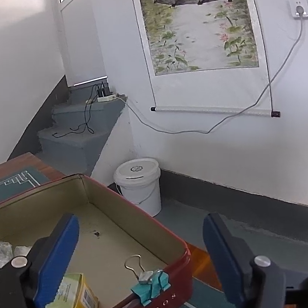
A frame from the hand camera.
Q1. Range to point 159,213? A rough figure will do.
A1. Approx. 1.5m

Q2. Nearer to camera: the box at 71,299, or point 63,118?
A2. The box at 71,299

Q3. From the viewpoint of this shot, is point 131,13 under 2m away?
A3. Yes

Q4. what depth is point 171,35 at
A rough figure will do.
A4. Approx. 1.1m

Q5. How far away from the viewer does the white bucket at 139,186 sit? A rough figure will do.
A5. Approx. 1.4m

